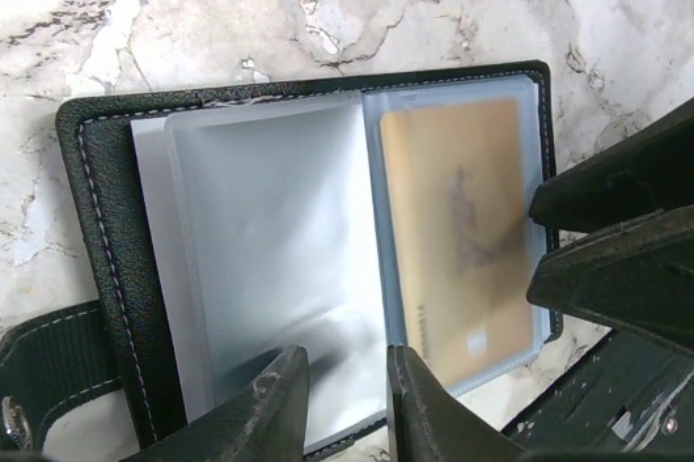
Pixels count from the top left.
<question>What length does the gold card have?
a) 85 mm
b) 45 mm
c) 24 mm
d) 159 mm</question>
<answer>a) 85 mm</answer>
<question>what depth is the card holder at (96, 122) at
a) 203 mm
b) 112 mm</question>
<answer>b) 112 mm</answer>
